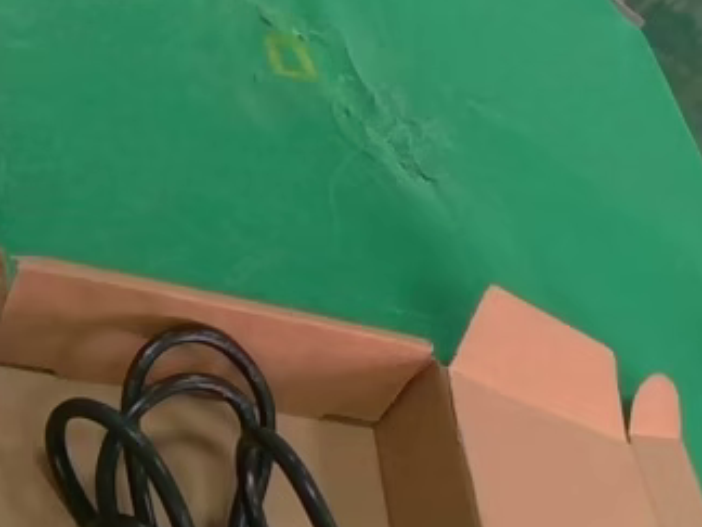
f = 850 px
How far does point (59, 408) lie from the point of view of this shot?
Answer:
It's 29.4 centimetres away.
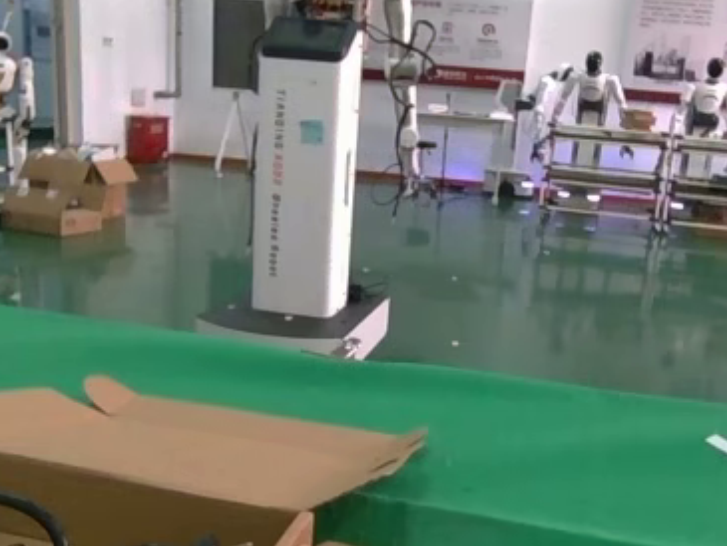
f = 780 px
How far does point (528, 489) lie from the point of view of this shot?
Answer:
It's 56.2 centimetres away.
